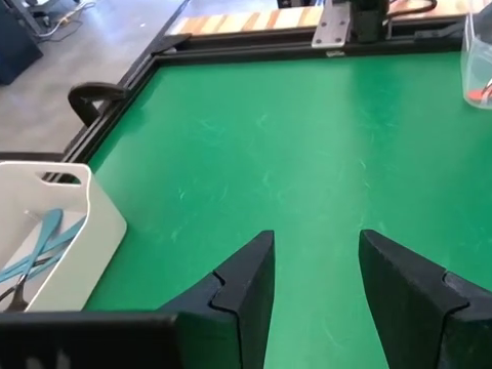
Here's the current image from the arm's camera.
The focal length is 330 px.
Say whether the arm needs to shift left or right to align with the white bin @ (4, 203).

Should be left.

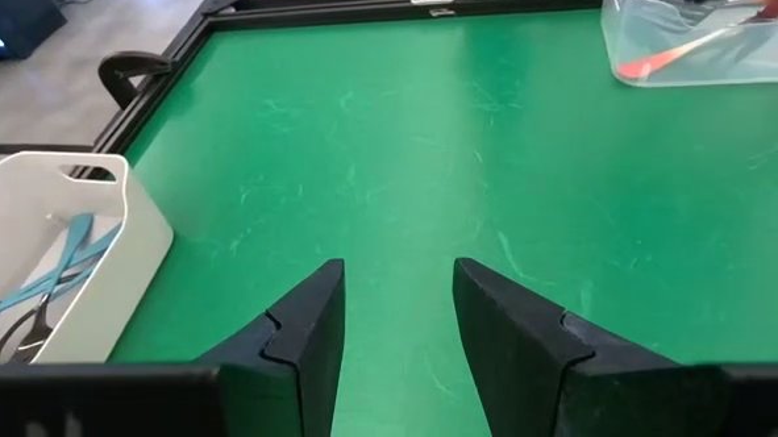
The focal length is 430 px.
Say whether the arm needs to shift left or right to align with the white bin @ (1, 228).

Should be left.

